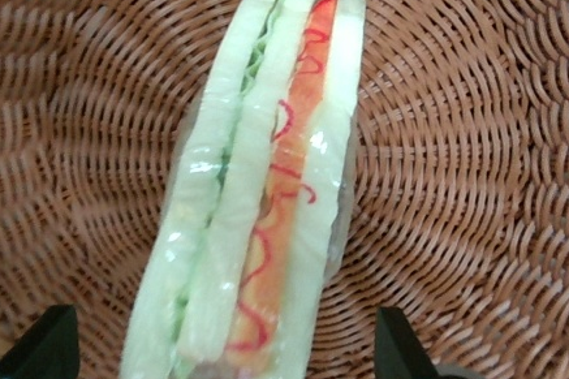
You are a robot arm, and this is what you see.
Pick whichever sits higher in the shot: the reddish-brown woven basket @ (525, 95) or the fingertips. the reddish-brown woven basket @ (525, 95)
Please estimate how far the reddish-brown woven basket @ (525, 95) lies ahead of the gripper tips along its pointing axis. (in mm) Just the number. 66
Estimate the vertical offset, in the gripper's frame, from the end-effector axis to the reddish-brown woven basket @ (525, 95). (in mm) 68 up
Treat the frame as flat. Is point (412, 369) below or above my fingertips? below
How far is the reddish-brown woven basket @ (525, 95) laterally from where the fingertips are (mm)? 124 right
